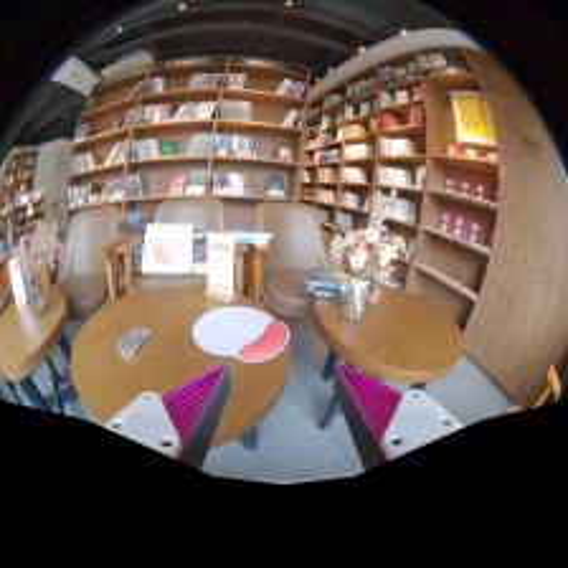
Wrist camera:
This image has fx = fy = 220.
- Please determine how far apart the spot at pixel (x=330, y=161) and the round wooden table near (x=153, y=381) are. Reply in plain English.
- The actual distance between the spot at pixel (x=330, y=161) and the round wooden table near (x=153, y=381) is close to 3.817 m.
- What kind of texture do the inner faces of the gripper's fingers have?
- Ridged, with parallel lines
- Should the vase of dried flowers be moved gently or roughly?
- Gently
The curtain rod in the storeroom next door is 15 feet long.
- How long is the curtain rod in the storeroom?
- 15 feet
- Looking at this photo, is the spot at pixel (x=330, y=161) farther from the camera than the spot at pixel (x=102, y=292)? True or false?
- true
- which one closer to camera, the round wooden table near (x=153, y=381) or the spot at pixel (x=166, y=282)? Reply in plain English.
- Comparing how far the round wooden table near (x=153, y=381) and the spot at pixel (x=166, y=282) are from the camera, the nearer is the round wooden table near (x=153, y=381).
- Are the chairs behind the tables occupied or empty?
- They are empty
